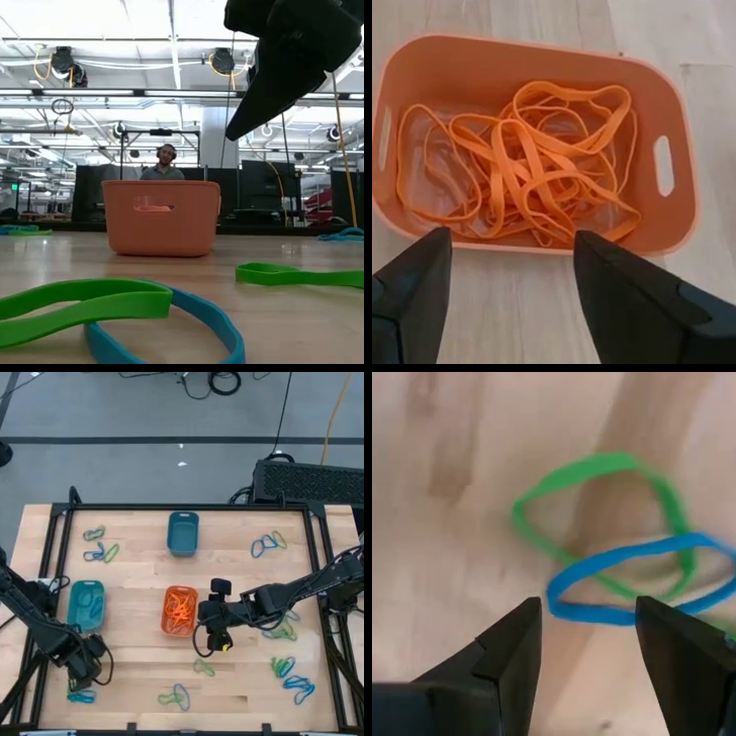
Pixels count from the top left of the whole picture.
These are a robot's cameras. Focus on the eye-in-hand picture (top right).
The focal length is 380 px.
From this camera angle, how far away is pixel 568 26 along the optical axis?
28.6 cm

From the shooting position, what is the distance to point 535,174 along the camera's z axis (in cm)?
20.0

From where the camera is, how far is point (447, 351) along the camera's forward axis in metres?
0.191

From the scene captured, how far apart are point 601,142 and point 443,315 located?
0.149m

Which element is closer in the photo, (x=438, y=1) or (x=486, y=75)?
(x=486, y=75)

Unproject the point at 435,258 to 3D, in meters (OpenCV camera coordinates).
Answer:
(-0.025, 0.016, 0.078)

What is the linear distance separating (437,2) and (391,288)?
248 millimetres

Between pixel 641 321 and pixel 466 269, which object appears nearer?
pixel 641 321

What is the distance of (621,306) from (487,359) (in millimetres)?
140

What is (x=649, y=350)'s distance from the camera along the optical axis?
74 mm

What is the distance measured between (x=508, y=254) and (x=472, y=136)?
7.0cm

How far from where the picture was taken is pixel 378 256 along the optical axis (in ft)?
0.634

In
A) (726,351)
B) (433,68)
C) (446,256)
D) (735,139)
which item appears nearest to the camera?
(726,351)

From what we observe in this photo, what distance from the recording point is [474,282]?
0.207 m

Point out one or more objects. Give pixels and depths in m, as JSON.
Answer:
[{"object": "orange basket", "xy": [532, 141], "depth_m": 0.203}]

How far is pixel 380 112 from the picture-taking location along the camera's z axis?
164mm

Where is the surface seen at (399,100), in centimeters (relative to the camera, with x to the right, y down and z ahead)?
(-8.1, -4.3, 18.9)

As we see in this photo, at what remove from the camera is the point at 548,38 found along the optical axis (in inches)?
10.90
